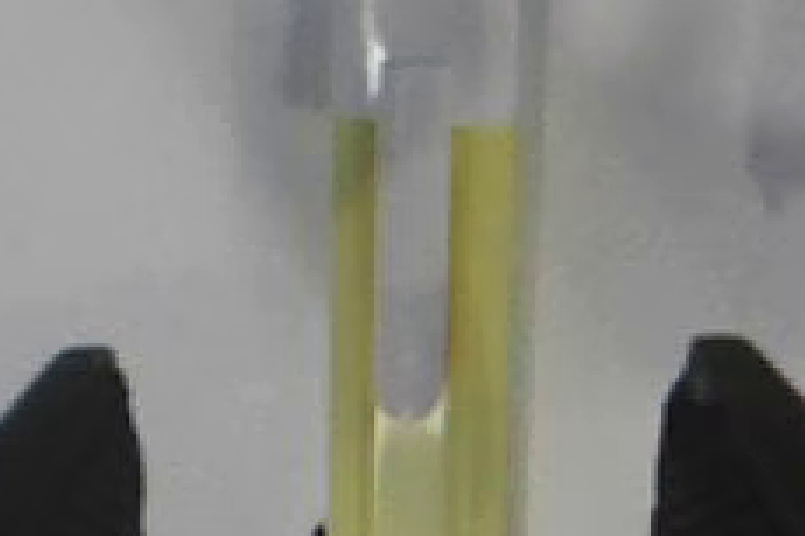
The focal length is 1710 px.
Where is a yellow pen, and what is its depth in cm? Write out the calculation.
Location: (432, 54)
Edge pixels: (334, 451), (512, 452)
Apparent span = sqrt((512 - 334)^2 + (452 - 451)^2) = 178 px
Actual span: about 1.6 cm
Distance = focal length * actual span / apparent span = 1710 * 1.6 / 178 = 15.4 cm
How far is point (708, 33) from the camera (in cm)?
14.5
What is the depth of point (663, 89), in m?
0.15
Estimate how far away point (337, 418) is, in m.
0.15
